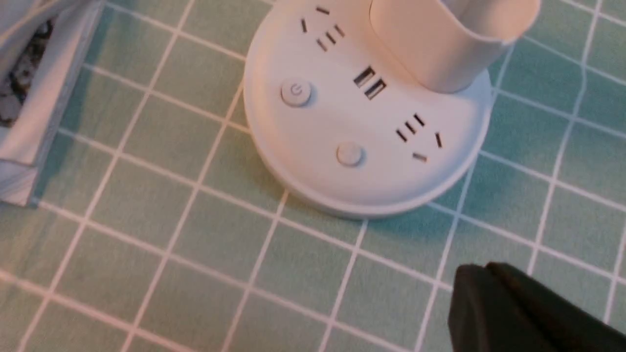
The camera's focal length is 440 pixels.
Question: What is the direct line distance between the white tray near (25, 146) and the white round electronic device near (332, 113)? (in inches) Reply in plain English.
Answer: Taking depth into account, the white tray near (25, 146) and the white round electronic device near (332, 113) are 6.5 in apart.

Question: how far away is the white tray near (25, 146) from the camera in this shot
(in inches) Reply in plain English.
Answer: The white tray near (25, 146) appears at a camera distance of 9.4 in.

